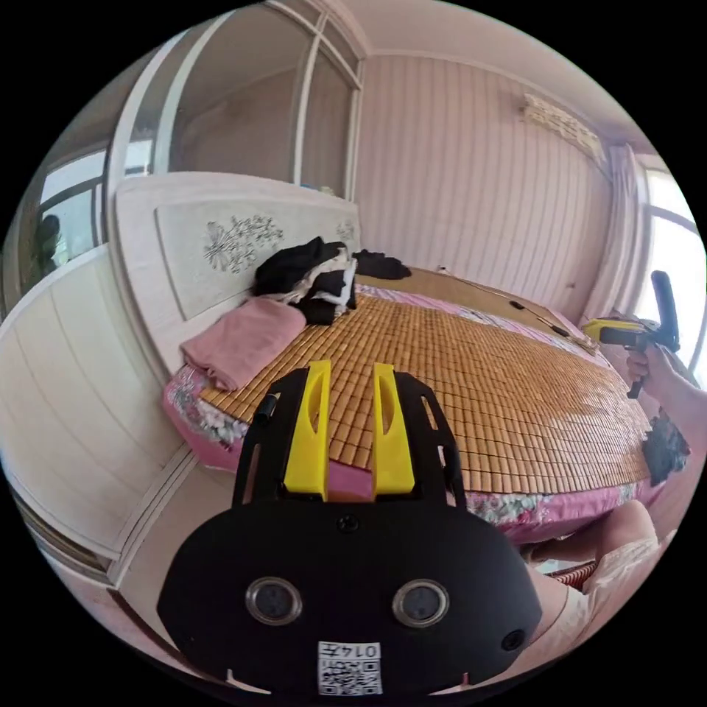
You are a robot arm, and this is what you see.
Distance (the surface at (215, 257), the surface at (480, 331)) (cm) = 120.8
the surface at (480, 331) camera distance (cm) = 94.5
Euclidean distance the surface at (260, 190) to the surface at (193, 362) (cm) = 78.7
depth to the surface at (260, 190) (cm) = 68.1
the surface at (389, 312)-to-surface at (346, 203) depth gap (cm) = 64.5
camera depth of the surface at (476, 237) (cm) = 176.2
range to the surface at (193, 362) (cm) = 52.9
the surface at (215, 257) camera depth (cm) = 57.5
